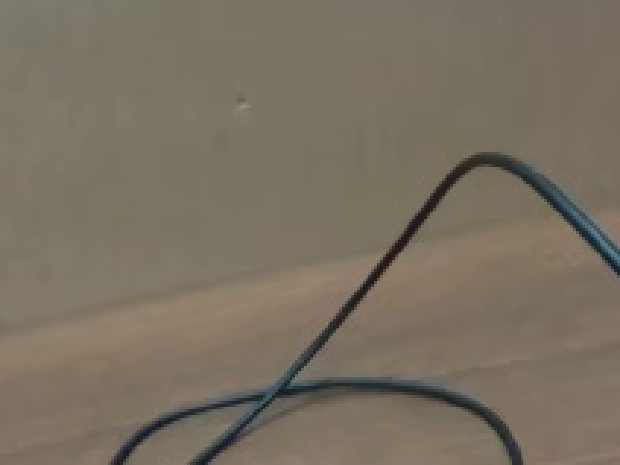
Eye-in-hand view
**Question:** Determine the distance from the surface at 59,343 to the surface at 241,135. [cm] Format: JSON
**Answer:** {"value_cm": 17.6}

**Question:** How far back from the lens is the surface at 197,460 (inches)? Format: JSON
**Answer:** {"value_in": 17.4}

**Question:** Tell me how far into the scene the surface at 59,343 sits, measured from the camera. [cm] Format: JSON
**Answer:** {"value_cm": 59.6}

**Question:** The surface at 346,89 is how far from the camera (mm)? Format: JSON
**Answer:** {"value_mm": 603}

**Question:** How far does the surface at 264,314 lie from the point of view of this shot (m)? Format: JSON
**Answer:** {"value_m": 0.579}

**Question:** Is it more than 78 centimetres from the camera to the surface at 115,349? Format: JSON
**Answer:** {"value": false}

